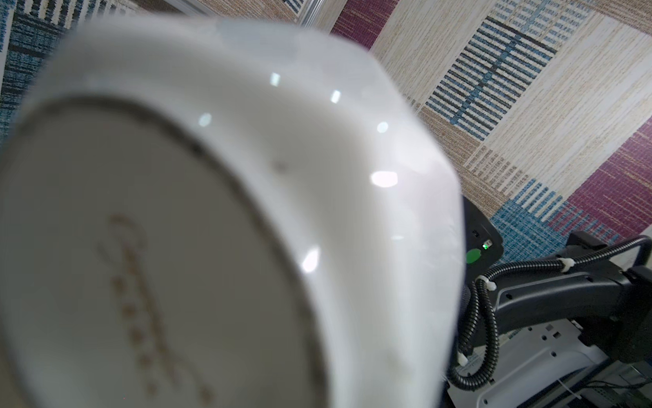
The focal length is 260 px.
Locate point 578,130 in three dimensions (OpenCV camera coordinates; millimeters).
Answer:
(530, -146, 587)

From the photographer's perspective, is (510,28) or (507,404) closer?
(507,404)

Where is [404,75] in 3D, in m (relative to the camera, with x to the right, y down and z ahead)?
(0.203, -0.317, 0.686)

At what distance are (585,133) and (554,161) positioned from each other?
0.232ft

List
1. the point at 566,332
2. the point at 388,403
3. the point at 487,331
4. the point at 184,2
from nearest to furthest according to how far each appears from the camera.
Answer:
1. the point at 388,403
2. the point at 487,331
3. the point at 566,332
4. the point at 184,2

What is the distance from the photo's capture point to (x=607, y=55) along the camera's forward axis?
0.554 metres

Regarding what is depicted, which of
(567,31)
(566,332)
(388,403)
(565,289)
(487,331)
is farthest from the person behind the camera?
(567,31)

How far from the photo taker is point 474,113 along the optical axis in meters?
0.646

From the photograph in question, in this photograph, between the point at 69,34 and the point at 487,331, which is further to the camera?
the point at 69,34

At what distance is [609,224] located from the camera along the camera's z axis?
23.55 inches

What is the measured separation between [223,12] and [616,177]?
89.0 centimetres

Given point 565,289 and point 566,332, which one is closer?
point 565,289

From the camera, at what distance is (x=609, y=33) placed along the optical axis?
0.548m

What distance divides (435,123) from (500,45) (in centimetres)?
20.1

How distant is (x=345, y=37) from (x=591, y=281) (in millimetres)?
703

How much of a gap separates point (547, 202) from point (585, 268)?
35.1 centimetres

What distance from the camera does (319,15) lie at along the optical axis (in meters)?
0.744

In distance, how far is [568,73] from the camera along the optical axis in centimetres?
57.7

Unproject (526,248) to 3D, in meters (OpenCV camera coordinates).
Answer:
(0.463, 0.094, 0.654)

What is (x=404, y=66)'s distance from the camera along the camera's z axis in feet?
2.241

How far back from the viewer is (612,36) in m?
0.547

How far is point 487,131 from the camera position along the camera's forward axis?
64.2cm

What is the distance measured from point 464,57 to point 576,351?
0.566m
